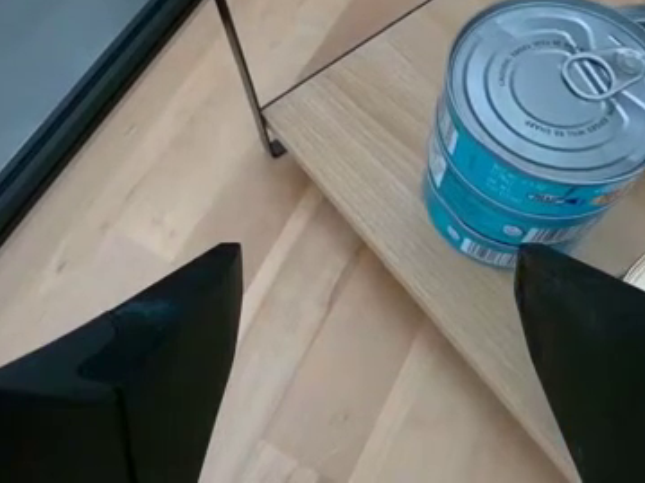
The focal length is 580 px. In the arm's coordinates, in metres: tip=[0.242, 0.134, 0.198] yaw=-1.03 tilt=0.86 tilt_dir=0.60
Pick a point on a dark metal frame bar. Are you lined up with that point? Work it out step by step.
Dark metal frame bar: pixel (223, 8)
Going straight down, the gripper lands at: (384, 407)
Offset right in the picture ≈ -0.064 m
Offset up in the picture ≈ 0.152 m
Picture right, in the arm's axes = (cos(yaw), sin(yaw)) = (cos(-1.03), sin(-1.03)) = (0.515, -0.857)
Picture up, in the arm's axes = (-sin(yaw), cos(yaw)) = (0.857, 0.515)
Move = offset right × picture right + offset up × picture up = -0.064 × (0.515, -0.857) + 0.152 × (0.857, 0.515) = (0.097, 0.133) m
New position = tip + move = (0.242, 0.134) + (0.097, 0.133) = (0.339, 0.267) m
Distance to move = √(0.097² + 0.133²) = 0.165 m
Lined up (within 0.02 m)? 0.165 ≥ 0.02, so no
